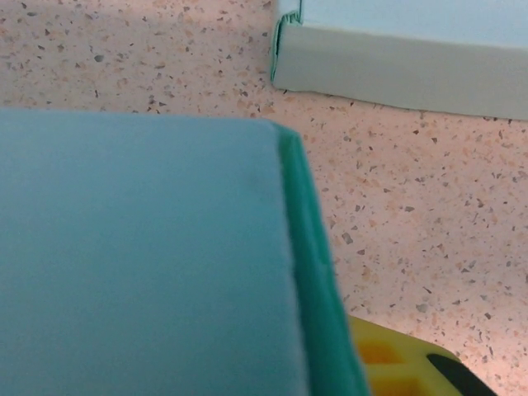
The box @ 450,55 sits 9.7 cm from the gripper's fingertips.
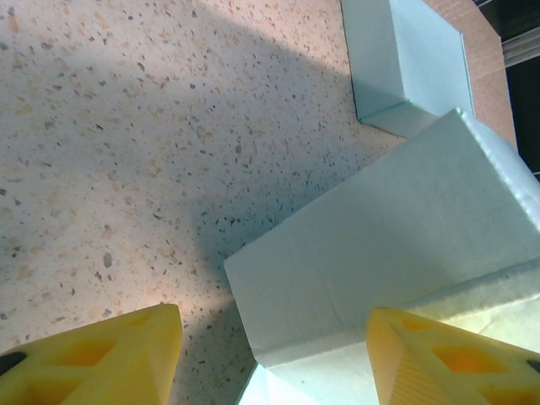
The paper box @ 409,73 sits 21.7 cm from the gripper's fingertips.
